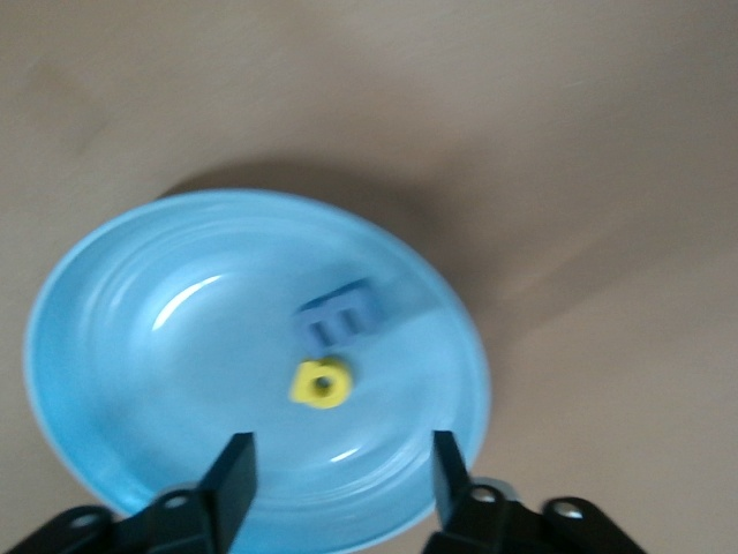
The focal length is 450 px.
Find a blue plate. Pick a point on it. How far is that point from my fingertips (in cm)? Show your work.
Where the fingertips would meet: at (344, 451), depth ≈ 16.4 cm
Blue plate: at (165, 345), depth ≈ 20.4 cm
Forward = object depth - fingertip depth = 20.4 - 16.4 = 4.0 cm
Right of the fingertips ≈ -8.5 cm
Down from the fingertips ≈ -3.3 cm
Total distance = √(forward² + right² + down²) = √(4.0² + (-8.5)² + (-3.3)²) = 10.0 cm
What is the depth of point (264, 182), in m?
0.18
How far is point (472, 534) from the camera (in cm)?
9.3
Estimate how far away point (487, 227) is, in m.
0.19
